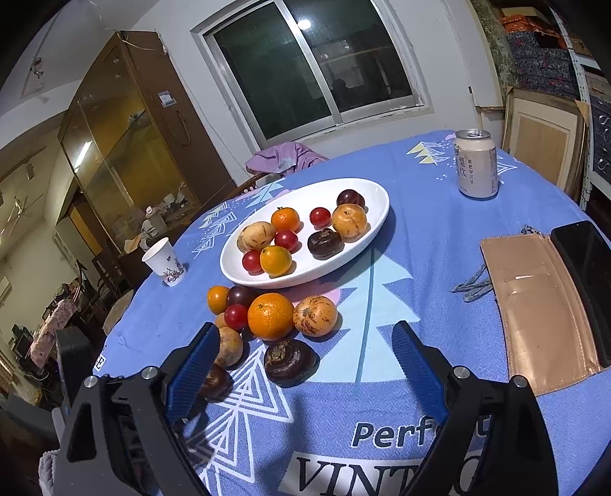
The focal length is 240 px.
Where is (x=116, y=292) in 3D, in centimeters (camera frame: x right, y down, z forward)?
(-168.9, 28.4, 156.4)

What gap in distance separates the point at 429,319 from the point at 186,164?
1.390 metres

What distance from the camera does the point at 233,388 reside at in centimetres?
19.9

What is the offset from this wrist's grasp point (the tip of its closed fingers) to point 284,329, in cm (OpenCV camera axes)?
(-2.2, 2.8, 8.3)

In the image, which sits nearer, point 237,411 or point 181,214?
point 237,411

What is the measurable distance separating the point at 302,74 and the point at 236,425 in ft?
5.397

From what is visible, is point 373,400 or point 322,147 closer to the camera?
point 373,400

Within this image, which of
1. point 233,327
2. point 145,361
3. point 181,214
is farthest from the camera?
point 181,214

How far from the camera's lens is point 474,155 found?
0.731ft

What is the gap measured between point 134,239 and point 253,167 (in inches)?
42.12

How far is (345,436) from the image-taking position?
0.425 feet

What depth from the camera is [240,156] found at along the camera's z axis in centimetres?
143.6

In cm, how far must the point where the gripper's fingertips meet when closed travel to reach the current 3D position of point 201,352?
6.2

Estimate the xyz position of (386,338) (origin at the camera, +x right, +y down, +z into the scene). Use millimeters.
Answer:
(66, 65, 181)

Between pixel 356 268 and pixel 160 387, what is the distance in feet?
0.757

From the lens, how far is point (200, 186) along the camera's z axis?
1251 millimetres

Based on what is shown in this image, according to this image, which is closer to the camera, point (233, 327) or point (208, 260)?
point (233, 327)

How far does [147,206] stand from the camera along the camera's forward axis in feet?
4.714

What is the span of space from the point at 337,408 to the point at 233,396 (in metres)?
0.104

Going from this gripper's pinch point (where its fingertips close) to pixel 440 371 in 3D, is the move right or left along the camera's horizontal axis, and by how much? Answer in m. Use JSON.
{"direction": "right", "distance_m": 0.048}

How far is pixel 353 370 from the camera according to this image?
172 mm

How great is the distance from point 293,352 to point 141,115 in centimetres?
149.2

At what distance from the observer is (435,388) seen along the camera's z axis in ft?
0.213

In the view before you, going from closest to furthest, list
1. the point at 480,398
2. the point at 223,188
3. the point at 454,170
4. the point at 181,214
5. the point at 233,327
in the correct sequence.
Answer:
the point at 480,398 → the point at 233,327 → the point at 454,170 → the point at 181,214 → the point at 223,188

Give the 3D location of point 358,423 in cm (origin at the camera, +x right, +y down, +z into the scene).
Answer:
(3.6, 11.5, 13.4)

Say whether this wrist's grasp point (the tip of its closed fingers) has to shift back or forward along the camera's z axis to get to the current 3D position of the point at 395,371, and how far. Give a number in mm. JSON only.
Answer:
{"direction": "forward", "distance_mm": 26}

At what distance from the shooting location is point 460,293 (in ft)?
0.579
